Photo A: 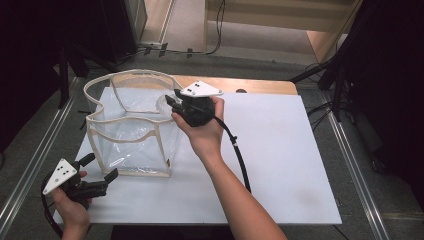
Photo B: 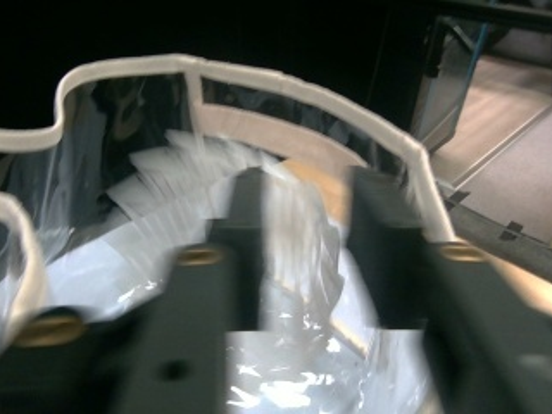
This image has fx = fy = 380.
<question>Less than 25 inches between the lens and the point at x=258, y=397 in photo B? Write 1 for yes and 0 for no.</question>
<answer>1</answer>
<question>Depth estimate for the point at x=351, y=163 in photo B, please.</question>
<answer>9.5 inches</answer>
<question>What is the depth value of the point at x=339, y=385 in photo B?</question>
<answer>11.4 inches</answer>
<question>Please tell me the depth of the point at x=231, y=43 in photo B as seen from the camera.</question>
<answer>47.8 inches</answer>
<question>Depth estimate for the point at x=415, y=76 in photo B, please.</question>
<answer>51.7 inches</answer>
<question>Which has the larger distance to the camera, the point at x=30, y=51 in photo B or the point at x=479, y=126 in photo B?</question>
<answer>the point at x=479, y=126 in photo B</answer>
